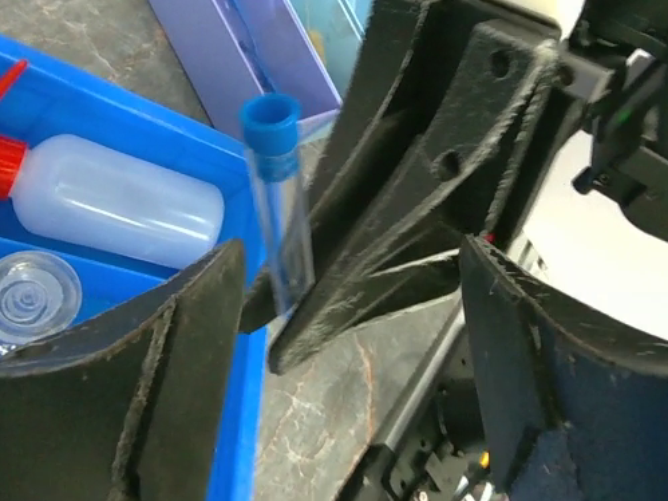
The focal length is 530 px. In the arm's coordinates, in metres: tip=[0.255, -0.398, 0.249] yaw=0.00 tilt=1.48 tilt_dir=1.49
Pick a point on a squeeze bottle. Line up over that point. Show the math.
Squeeze bottle: pixel (80, 192)
Spot straight below the gripper: (322, 267)
Error right in the picture ≈ -0.043 m
Error up in the picture ≈ 0.085 m
Picture right, in the arm's axes = (cos(yaw), sin(yaw)) = (cos(0.00), sin(0.00)) = (1.000, 0.000)
Picture up, in the arm's axes = (-sin(yaw), cos(yaw)) = (0.000, 1.000)
Move = error right × picture right + error up × picture up = -0.043 × (1.000, 0.000) + 0.085 × (0.000, 1.000) = (-0.043, 0.085) m
New position = tip + move = (0.255, -0.398) + (-0.043, 0.085) = (0.212, -0.313) m
Distance to move = √((-0.043)² + 0.085²) = 0.095 m
Already lined up (within 0.02 m)? 0.095 ≥ 0.02, so no
